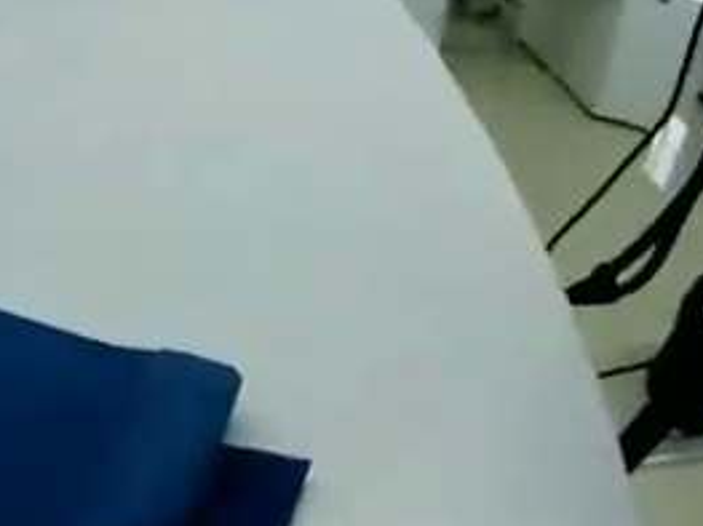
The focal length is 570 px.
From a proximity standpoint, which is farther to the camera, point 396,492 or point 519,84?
point 519,84

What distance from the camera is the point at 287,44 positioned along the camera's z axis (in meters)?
0.35

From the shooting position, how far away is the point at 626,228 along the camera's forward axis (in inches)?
69.09

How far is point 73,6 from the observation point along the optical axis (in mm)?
461

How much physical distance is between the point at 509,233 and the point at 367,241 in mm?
61

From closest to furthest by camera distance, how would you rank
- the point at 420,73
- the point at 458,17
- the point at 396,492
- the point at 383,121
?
1. the point at 396,492
2. the point at 383,121
3. the point at 420,73
4. the point at 458,17

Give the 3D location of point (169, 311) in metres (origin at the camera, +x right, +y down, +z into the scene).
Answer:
(-0.055, 0.015, 0.167)

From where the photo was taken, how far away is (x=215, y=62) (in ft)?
1.04

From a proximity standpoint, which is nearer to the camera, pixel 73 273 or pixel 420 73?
pixel 73 273

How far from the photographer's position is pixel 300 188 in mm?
223

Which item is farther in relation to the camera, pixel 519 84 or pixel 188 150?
pixel 519 84

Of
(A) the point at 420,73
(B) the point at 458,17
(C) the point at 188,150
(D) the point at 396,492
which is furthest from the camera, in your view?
(B) the point at 458,17

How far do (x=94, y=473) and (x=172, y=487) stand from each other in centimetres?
2.4

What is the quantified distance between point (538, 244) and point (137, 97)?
20.9 centimetres

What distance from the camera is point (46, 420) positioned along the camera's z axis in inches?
5.19

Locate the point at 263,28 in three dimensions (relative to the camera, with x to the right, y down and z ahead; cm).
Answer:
(-5.4, -16.8, 37.5)

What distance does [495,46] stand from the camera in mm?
2855

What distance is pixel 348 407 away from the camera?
151 millimetres

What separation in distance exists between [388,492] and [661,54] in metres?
2.74

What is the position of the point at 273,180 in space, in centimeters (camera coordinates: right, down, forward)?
(-3.0, -3.3, 22.4)

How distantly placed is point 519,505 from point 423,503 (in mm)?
27

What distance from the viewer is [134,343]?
0.16m

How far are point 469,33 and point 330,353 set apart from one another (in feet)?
10.44
